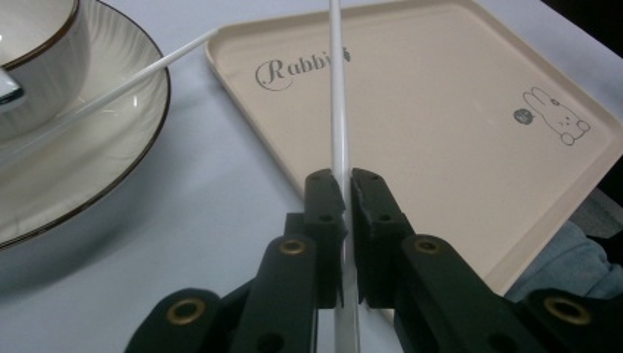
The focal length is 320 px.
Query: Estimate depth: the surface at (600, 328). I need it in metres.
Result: Looks like 0.052 metres.
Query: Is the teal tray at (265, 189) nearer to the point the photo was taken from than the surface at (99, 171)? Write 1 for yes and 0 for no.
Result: There isn't a teal tray in this view.
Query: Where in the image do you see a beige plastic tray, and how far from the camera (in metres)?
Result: (457, 147), 0.265 metres
